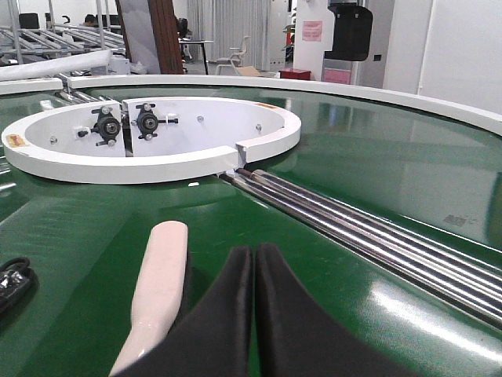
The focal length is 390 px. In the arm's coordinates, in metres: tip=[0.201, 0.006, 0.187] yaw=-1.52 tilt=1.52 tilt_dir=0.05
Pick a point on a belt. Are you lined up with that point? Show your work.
Belt: pixel (78, 235)
Going straight down, the gripper lands: below the picture
Gap right in the picture ~ -0.206 m
Gap up in the picture ~ 0.315 m
Picture right, in the arm's axes = (cos(yaw), sin(yaw)) = (cos(-1.52), sin(-1.52)) = (0.051, -0.999)
Picture up, in the arm's axes = (-sin(yaw), cos(yaw)) = (0.999, 0.051)
Move = gap right * picture right + gap up * picture up = -0.206 * (0.051, -0.999) + 0.315 * (0.999, 0.051) = (0.304, 0.222) m
Goal = tip + move = (0.201, 0.006) + (0.304, 0.222) = (0.505, 0.228) m
Distance to move = sqrt(0.304**2 + 0.222**2) = 0.376 m
Lined up (within 0.02 m)? 0.376 >= 0.02, so no
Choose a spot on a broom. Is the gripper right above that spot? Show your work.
Broom: pixel (160, 283)
Going straight down, the gripper lands: below the picture
Gap right in the picture ~ -0.068 m
Gap up in the picture ~ 0.149 m
Picture right, in the arm's axes = (cos(yaw), sin(yaw)) = (cos(-1.52), sin(-1.52)) = (0.051, -0.999)
Picture up, in the arm's axes = (-sin(yaw), cos(yaw)) = (0.999, 0.051)
Move = gap right * picture right + gap up * picture up = -0.068 * (0.051, -0.999) + 0.149 * (0.999, 0.051) = (0.145, 0.076) m
Goal = tip + move = (0.201, 0.006) + (0.145, 0.076) = (0.346, 0.082) m
Distance to move = sqrt(0.145**2 + 0.076**2) = 0.164 m
Lined up (within 0.02 m)? 0.164 >= 0.02, so no
